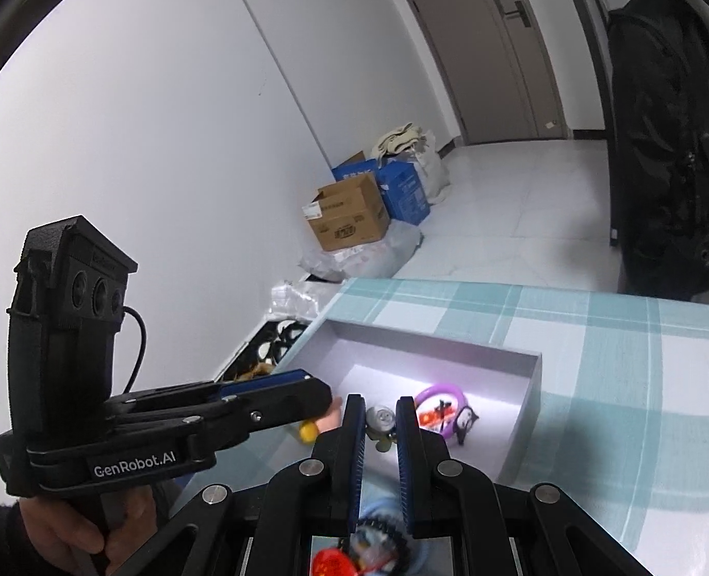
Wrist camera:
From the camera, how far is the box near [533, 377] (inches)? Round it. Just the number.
6

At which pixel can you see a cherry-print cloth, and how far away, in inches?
no cherry-print cloth visible

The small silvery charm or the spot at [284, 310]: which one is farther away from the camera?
spot at [284, 310]

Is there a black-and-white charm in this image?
yes

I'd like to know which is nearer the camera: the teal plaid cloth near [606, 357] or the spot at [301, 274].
teal plaid cloth near [606, 357]

